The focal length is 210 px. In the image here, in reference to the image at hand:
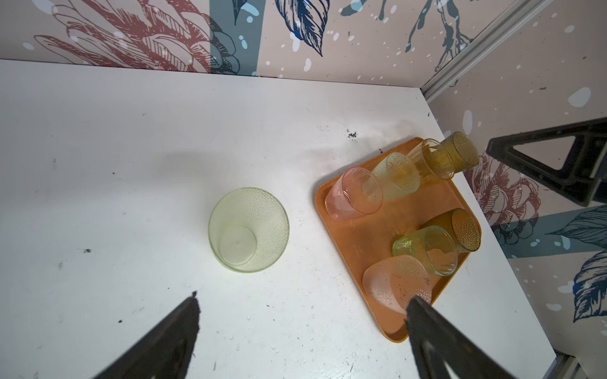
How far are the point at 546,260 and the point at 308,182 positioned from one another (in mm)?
619

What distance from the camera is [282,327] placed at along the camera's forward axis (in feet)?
0.958

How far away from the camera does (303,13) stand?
37.7 centimetres

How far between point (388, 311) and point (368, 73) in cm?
51.7

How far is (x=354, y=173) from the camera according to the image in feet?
1.136

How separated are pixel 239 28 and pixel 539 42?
2.135 feet

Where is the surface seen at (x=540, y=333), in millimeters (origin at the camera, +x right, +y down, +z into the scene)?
(541, 317, 482)

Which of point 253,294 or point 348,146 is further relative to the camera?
point 348,146

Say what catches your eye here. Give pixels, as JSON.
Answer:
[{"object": "glass", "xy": [248, 229]}]

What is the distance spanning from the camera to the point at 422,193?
0.493 metres

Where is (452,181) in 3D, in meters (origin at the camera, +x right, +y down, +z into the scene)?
(0.376, -0.006, 0.533)

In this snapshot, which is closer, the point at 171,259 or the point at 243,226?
the point at 171,259

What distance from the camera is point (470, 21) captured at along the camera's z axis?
50.7cm

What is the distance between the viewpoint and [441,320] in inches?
3.01

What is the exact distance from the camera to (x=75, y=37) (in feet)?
0.979

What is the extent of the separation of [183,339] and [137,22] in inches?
15.95

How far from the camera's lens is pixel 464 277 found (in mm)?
455

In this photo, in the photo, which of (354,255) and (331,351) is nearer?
(331,351)
